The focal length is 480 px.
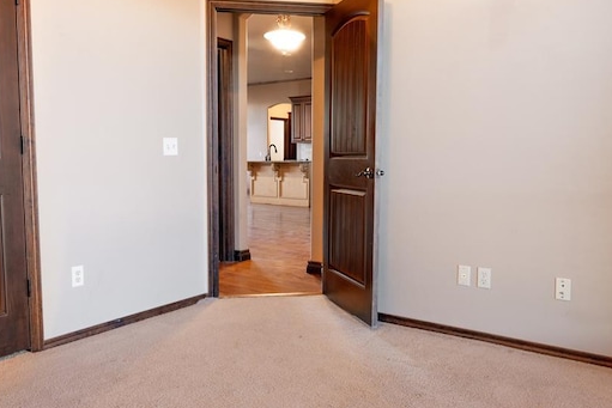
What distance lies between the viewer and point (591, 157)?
2415 millimetres

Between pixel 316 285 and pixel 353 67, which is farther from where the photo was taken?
pixel 316 285

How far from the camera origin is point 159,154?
3089 millimetres

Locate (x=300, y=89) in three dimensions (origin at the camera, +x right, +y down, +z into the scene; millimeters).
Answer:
(-143, -2670, 11175)

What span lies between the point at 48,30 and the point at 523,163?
2.57 m

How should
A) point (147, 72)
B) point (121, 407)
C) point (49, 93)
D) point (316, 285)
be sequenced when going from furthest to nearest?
point (316, 285) > point (147, 72) > point (49, 93) > point (121, 407)

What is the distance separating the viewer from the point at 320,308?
332 cm

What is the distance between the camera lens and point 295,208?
9.33 metres

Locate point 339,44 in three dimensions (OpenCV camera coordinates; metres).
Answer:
(0.22, -1.07, 3.23)

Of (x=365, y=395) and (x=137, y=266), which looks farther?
(x=137, y=266)

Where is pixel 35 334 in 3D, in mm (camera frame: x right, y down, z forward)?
(-1404, 677, 2461)

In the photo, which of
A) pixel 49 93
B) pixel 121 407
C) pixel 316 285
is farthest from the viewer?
pixel 316 285

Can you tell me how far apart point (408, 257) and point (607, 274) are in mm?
1020

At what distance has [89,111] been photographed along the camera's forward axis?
2.65 metres

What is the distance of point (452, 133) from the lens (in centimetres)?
278

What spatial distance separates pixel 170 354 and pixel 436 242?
1.62 metres

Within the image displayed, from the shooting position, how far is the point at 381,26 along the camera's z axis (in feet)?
9.10

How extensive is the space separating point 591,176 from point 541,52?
26.7 inches

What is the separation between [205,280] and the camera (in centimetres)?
346

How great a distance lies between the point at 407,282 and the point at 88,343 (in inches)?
73.9

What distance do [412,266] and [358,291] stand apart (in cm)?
37

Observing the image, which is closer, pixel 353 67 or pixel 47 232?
pixel 47 232

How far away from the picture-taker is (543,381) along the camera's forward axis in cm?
225
